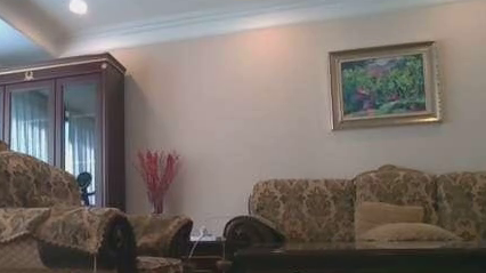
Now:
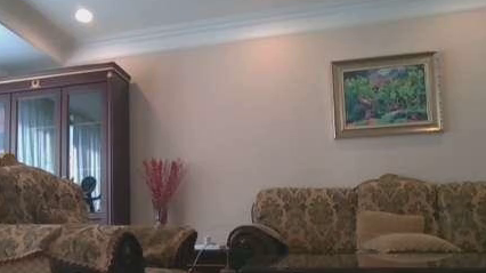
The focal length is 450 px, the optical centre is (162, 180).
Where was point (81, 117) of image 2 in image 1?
[76, 109]
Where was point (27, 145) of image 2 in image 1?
[22, 139]
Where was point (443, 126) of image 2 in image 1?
[441, 116]
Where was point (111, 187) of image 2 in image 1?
[106, 181]
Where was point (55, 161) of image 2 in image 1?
[49, 155]
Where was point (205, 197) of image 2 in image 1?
[202, 189]
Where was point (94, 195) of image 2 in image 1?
[89, 191]
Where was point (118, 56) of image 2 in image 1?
[112, 47]
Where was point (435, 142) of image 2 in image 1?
[433, 132]
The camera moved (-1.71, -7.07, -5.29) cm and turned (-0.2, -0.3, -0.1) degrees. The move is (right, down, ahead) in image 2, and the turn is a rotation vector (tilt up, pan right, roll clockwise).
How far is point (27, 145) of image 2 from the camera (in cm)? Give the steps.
Same point in image 1: (22, 139)
Lens distortion: small
Without the rotation = (22, 139) rotated by (0.2, 0.3, 0.1) degrees = (25, 137)
Parallax in y = 137 - 145 = -8 px, too small to triangulate
Estimated depth: about 379.0 cm
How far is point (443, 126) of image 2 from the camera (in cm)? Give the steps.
Same point in image 1: (441, 116)
Lens distortion: small
Without the rotation = (441, 116) rotated by (0.2, 0.3, 0.1) degrees = (445, 115)
Parallax in y = 115 - 126 = -11 px
Pixels from centre = 115 - 180 = -65 px
Depth = (focal length * move down - pixels from centre * move ahead) / parallax = (450 * (-7.07) - (-65) * (-5.29)) / (-11) = (-3181.5 - 343.85) / (-11) = -3525.35 / (-11) = 320.5 cm
